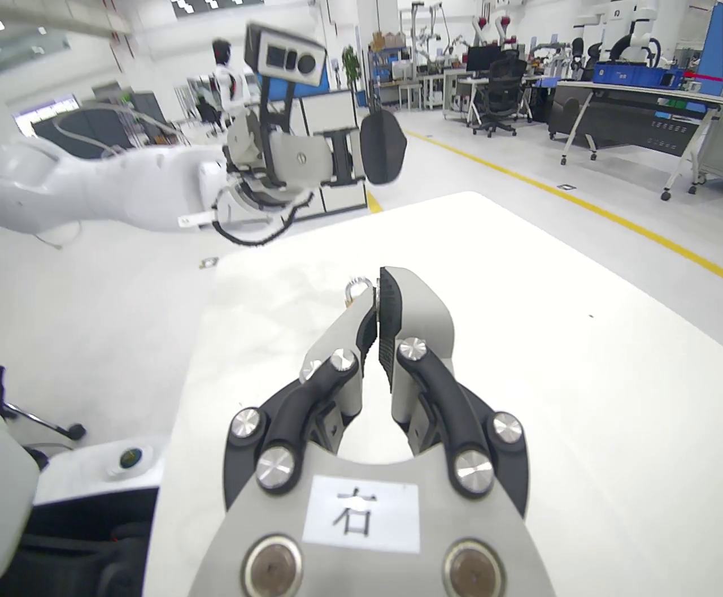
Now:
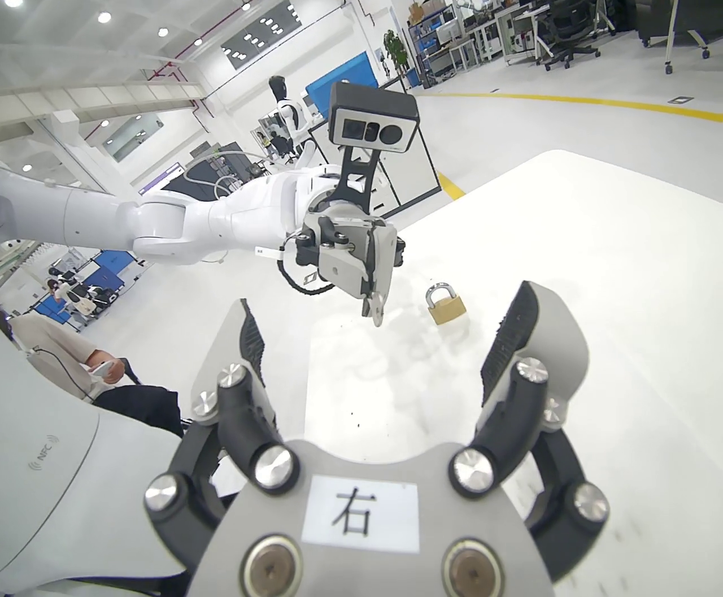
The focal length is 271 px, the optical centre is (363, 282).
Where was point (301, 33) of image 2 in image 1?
[261, 11]
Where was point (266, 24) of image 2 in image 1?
out of view
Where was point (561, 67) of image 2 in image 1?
[485, 135]
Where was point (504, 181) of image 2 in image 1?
[428, 205]
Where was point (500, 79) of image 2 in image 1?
[435, 128]
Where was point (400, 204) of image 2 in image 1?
[325, 211]
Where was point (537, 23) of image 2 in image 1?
[475, 91]
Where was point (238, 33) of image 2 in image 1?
out of view
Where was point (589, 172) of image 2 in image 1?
[496, 214]
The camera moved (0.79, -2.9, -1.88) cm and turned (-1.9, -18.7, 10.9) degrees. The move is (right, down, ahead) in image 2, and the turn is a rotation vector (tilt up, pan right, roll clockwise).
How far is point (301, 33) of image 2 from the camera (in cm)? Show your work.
Same point in image 1: (261, 11)
Lens distortion: too large to triangulate
Depth ≈ 511.3 cm
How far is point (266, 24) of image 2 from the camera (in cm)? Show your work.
Same point in image 1: out of view, so can't triangulate
Depth ≈ 498.8 cm
